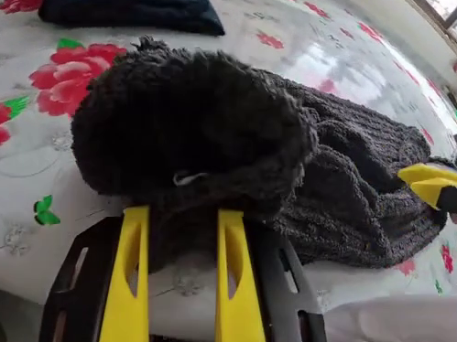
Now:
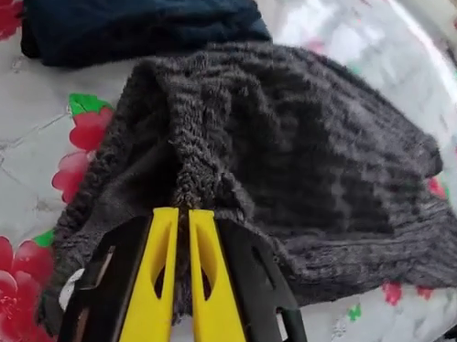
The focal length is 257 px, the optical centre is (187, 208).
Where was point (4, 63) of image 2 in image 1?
[24, 21]
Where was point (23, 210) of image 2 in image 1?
[2, 88]
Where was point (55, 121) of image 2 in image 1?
[44, 50]
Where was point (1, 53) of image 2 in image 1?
[25, 17]
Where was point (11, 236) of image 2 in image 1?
out of view
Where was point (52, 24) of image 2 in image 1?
out of view
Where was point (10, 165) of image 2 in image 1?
[6, 67]
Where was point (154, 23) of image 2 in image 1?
[121, 0]
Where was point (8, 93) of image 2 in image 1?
[21, 35]
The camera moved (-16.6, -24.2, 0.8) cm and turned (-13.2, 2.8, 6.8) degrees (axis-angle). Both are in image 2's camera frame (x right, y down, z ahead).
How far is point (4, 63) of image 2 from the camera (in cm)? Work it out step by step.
Match in image 1: (24, 21)
Lens distortion: too large to triangulate
Estimated depth ≈ 29.4 cm
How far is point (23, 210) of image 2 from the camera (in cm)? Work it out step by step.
Match in image 1: (2, 88)
Lens distortion: too large to triangulate
Estimated depth ≈ 27.2 cm
